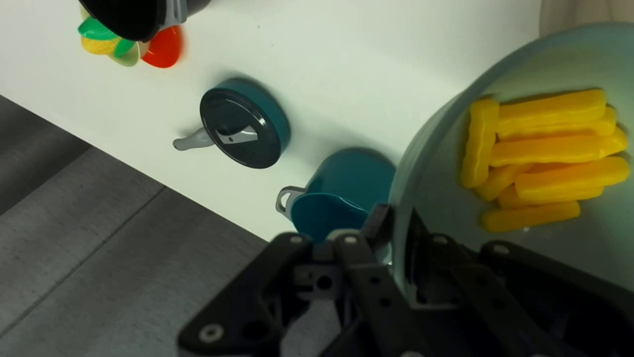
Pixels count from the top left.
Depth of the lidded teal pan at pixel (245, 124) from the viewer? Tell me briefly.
Close to 42.1 cm.
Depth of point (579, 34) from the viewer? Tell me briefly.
Looks like 12.9 cm.
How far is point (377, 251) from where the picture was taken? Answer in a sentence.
The camera is 12.5 cm from point (377, 251).
